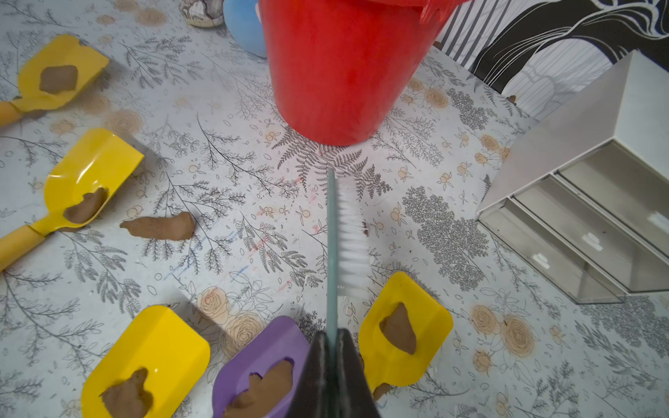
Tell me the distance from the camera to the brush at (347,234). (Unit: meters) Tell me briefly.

I'd say 0.119 m.

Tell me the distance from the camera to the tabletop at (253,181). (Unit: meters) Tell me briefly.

I'd say 0.273 m.

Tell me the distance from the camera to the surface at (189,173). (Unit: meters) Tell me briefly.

I'd say 0.263 m.

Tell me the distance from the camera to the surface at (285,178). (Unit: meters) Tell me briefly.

I'd say 0.282 m.

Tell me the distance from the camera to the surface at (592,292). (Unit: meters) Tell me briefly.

I'd say 0.263 m.

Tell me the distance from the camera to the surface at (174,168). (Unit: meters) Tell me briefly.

I'd say 0.261 m.

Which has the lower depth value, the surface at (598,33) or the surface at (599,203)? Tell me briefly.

That's the surface at (599,203).

